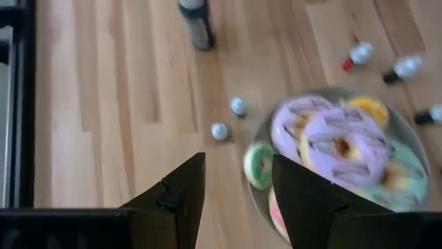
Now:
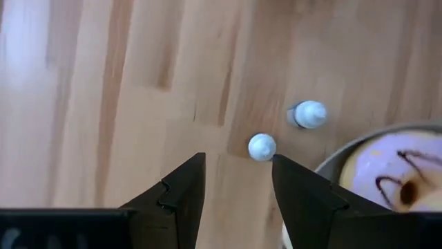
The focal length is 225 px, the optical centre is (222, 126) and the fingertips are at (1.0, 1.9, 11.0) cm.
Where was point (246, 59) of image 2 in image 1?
[200, 89]
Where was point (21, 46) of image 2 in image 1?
[66, 123]
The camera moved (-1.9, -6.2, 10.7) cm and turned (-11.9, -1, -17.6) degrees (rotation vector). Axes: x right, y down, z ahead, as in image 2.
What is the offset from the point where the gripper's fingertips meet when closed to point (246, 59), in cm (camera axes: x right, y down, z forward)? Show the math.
Same point in image 1: (200, 89)
Lens distortion: small, but the point shifts too little to triangulate reliably
Depth by eye ≈ 17.7 cm
Right of the camera = (x − centre x) × depth / focal length = (246 − 222) × 17.7 / 225 = 1.9 cm
Down from the camera = (y − centre y) × depth / focal length = (59 − 126) × 17.7 / 225 = -5.3 cm
Offset = (right, down, depth) − fingertips = (1.9, -5.3, 17.7) − (1.0, 1.9, 11.0) = (0.9, -7.2, 6.7) cm
Between the fingers? no
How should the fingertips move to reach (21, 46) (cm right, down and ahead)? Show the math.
Same point in image 1: (66, 123)
Lens distortion: small
Without the rotation = (66, 123) rotated by (11.9, 1, 17.6) degrees = (80, 28)
Shift in x = 80 − 21 = 59 px
Pixels from centre = 80 − 222 = -142 px
Depth = (focal length × move right − pixels from centre × move ahead) / shift = (225 × (-1.9) − (-142) × 10.7) / 59 = (-427.5 − (-1519.4)) / 59 = 1091.9 / 59 = 18.5 cm
Right of the camera ≈ -16.8 cm
Down from the camera ≈ -6.7 cm
Offset = (right, down, depth) − fingertips = (-16.8, -6.7, 18.5) − (1.0, 1.9, 11.0) = (-17.8, -8.6, 7.5) cm
Between the fingers? no
